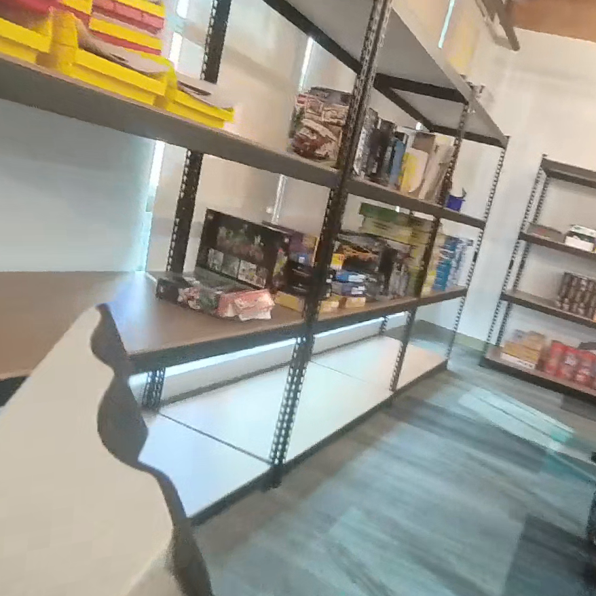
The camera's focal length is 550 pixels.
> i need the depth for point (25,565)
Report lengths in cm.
7.5 centimeters.
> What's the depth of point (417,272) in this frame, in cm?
300.9 centimeters.
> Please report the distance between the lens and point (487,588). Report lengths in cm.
166.3 centimeters.
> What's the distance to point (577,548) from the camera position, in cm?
194.6 centimeters.
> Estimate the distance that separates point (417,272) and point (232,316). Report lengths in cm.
158.0 centimeters.
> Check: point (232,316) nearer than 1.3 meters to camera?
No.
